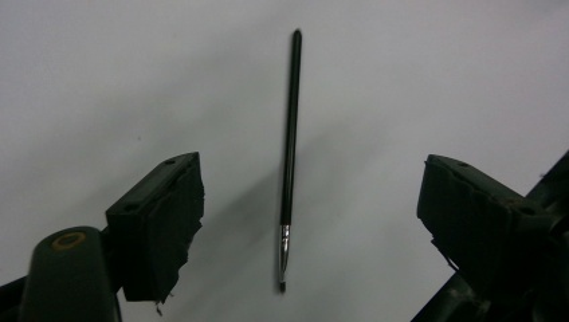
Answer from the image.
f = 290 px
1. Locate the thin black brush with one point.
x=289, y=146
